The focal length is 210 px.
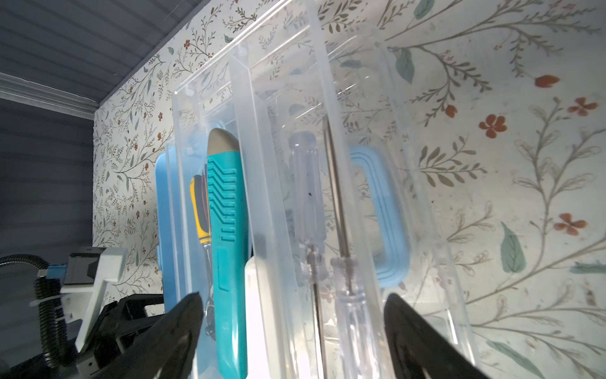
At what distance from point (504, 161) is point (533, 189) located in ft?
0.082

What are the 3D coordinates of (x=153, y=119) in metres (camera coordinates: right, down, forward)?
(-0.303, -0.134, 0.465)

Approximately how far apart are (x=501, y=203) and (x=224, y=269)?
0.690 ft

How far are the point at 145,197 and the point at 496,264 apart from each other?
0.568 meters

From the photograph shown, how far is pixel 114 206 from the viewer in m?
0.551

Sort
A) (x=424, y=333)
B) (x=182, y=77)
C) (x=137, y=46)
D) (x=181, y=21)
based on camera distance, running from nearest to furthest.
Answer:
(x=424, y=333) → (x=182, y=77) → (x=181, y=21) → (x=137, y=46)

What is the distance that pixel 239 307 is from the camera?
0.131m

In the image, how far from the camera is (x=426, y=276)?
0.613 ft

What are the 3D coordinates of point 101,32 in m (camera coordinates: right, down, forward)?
(-0.421, -0.315, 0.469)

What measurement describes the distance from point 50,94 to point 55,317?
0.723m

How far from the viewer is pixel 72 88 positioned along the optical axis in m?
0.627

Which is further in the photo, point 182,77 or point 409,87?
point 182,77

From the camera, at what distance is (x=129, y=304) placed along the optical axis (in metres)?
0.271

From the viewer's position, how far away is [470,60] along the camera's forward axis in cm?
17.8

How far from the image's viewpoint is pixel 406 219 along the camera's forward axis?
0.198 metres

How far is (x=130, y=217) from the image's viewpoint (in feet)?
1.636

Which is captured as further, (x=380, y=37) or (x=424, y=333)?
(x=380, y=37)

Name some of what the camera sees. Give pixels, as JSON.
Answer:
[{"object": "clear-handled screwdriver", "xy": [306, 183]}, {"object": "teal utility knife", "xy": [226, 230]}]
